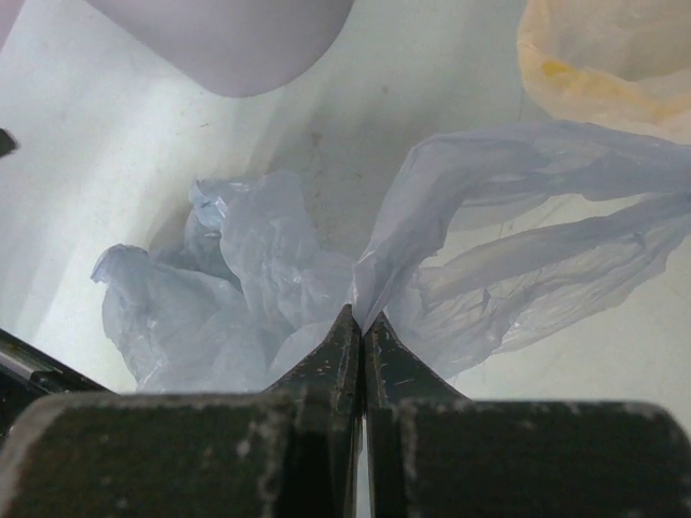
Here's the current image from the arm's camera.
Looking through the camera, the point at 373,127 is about 15.0 inches away.
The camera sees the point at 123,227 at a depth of 18.2 inches.
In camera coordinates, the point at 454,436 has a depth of 1.3 inches.
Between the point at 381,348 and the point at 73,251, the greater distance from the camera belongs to the point at 73,251.
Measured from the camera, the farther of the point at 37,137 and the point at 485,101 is the point at 37,137.
